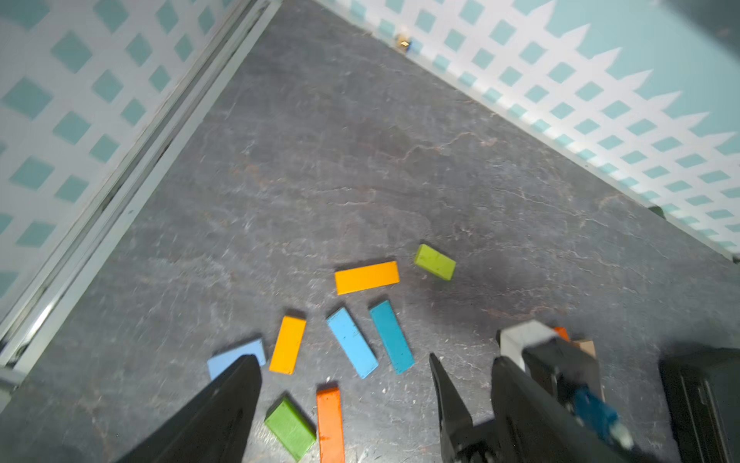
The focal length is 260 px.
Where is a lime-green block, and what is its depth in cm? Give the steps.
Position in the image: (435, 262)
Edges: (417, 252), (453, 272)
Size in pixels = √((453 − 417)² + (272 − 252)²) = 41 px
Physical size ≈ 6.4 cm
Distance = focal length × physical size ÷ size in pixels = 260 × 6.4 ÷ 41 = 40.6 cm
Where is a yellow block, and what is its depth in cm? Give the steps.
Position in the image: (376, 275)
Edges: (336, 284), (398, 271)
Size in pixels = √((398 − 336)² + (284 − 271)²) = 63 px
Physical size ≈ 9.0 cm
Distance = focal length × physical size ÷ size in pixels = 260 × 9.0 ÷ 63 = 37.1 cm
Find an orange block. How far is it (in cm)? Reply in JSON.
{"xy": [327, 397], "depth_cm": 32.5}
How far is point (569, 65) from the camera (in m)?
0.43
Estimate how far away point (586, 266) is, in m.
0.48
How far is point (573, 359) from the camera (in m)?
0.15
